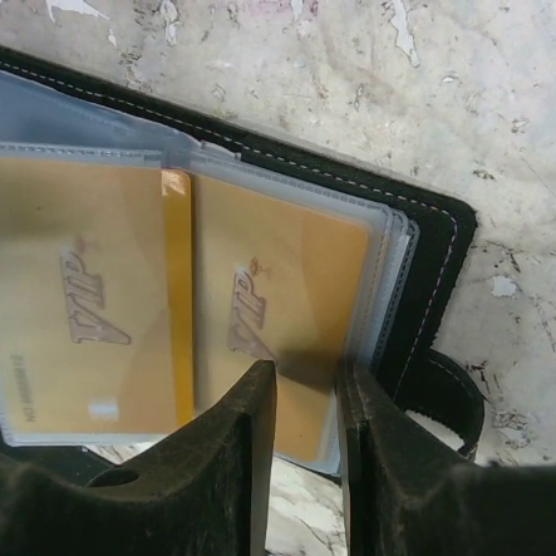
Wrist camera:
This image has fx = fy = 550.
1. In the camera's view, which direction should the gripper travel to get farther from the tan credit card at column 75, row 229, left or right?
A. right B. left
A
2. If the image were cropped to keep only x < width / 2, would the tan credit card at column 75, row 229 be cut out?
A. no B. yes
A
